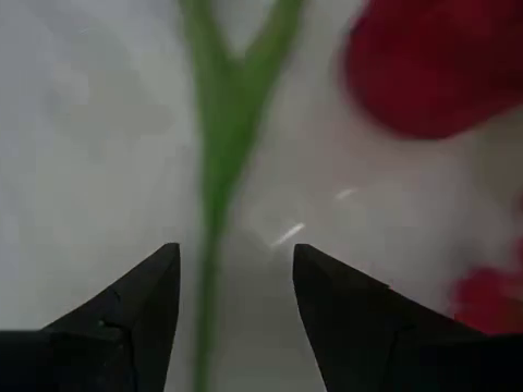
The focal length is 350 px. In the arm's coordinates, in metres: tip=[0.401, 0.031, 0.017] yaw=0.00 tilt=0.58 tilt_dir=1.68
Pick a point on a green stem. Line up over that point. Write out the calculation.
Green stem: at (219, 186)
Spot straight below the gripper: (244, 263)
Offset right in the picture ≈ -0.008 m
Offset up in the picture ≈ 0.027 m
Picture right, in the arm's axes = (cos(yaw), sin(yaw)) = (cos(0.00), sin(0.00)) = (1.000, 0.000)
Picture up, in the arm's axes = (-sin(yaw), cos(yaw)) = (0.000, 1.000)
Move = offset right · picture right + offset up · picture up = -0.008 · (1.000, 0.000) + 0.027 · (0.000, 1.000) = (-0.008, 0.027) m
New position = tip + move = (0.401, 0.031) + (-0.008, 0.027) = (0.393, 0.058) m
Distance to move = √((-0.008)² + 0.027²) = 0.028 m
Already lined up (within 0.02 m)? 0.028 ≥ 0.02, so no
